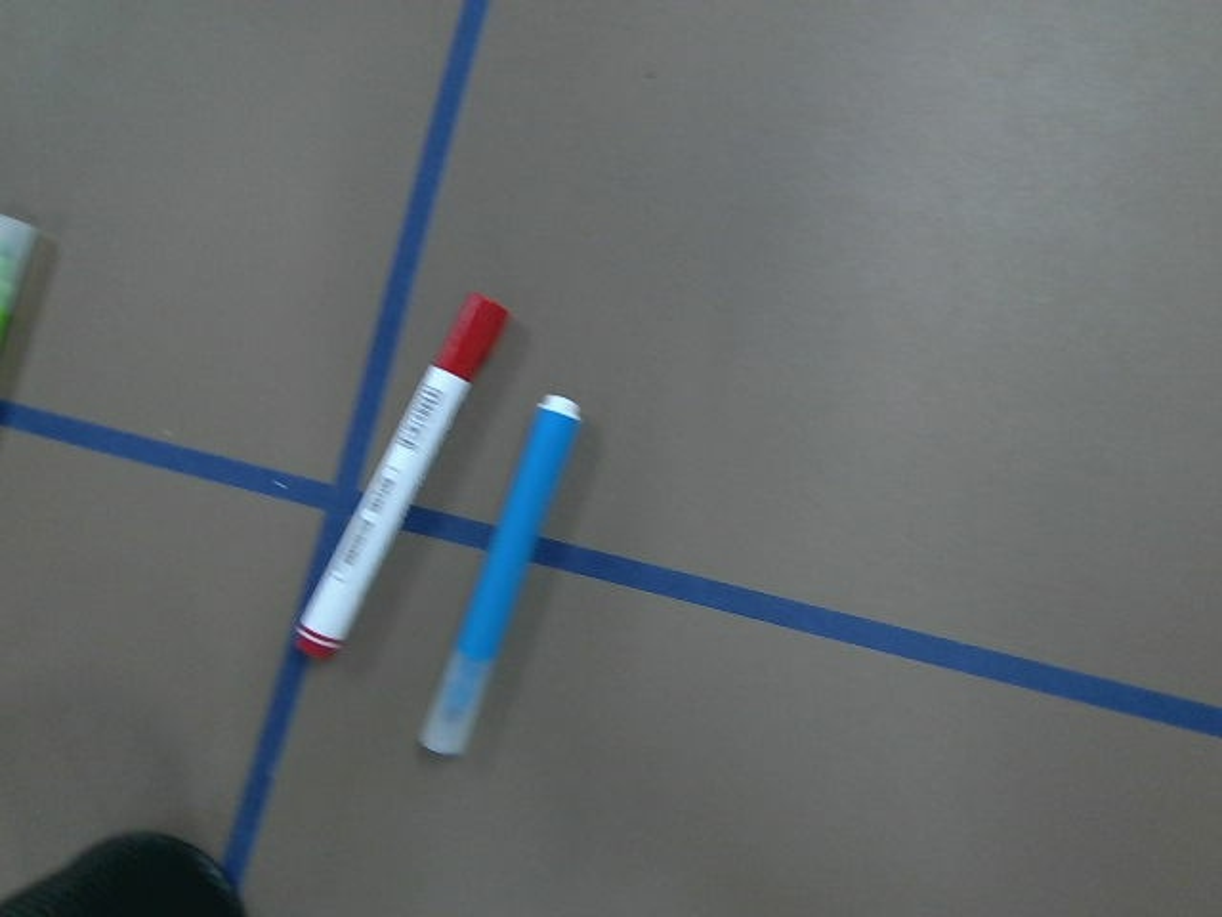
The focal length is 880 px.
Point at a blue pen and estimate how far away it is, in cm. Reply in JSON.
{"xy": [451, 717], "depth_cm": 32.1}
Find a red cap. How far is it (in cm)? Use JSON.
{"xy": [482, 319], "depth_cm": 31.9}
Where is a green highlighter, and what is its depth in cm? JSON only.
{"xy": [20, 237], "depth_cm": 35.0}
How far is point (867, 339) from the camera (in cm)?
32.3
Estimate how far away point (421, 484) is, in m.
0.33
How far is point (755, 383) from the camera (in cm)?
32.5
